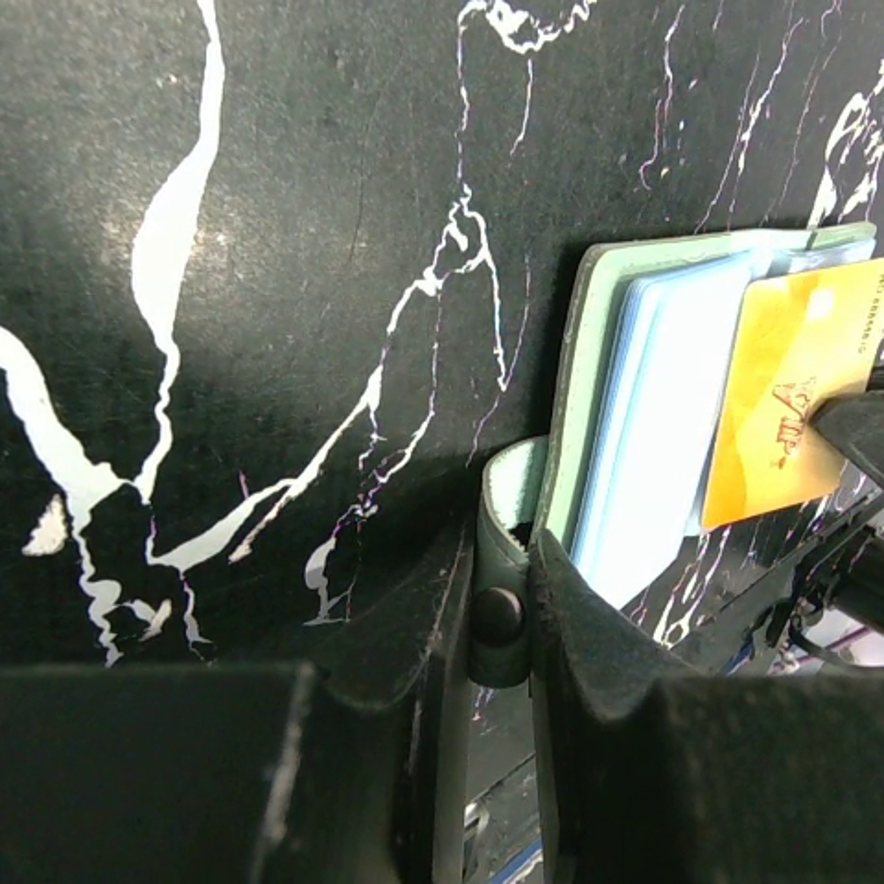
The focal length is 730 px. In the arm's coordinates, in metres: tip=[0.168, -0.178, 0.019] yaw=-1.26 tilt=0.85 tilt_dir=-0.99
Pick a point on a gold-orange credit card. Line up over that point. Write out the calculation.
Gold-orange credit card: at (811, 330)
Going straight down, the gripper lands at: (492, 533)
Offset right in the picture ~ 0.111 m
Offset up in the picture ~ 0.008 m
Picture right, in the arm's axes = (cos(yaw), sin(yaw)) = (cos(-1.26), sin(-1.26)) = (0.306, -0.952)
Picture up, in the arm's axes = (-sin(yaw), cos(yaw)) = (0.952, 0.306)
Move = offset right * picture right + offset up * picture up = 0.111 * (0.306, -0.952) + 0.008 * (0.952, 0.306) = (0.042, -0.103) m
Goal = tip + move = (0.168, -0.178) + (0.042, -0.103) = (0.210, -0.281) m
Distance to move = sqrt(0.042**2 + (-0.103)**2) = 0.111 m
Lined up to begin with (within 0.02 m)? 0.111 >= 0.02, so no
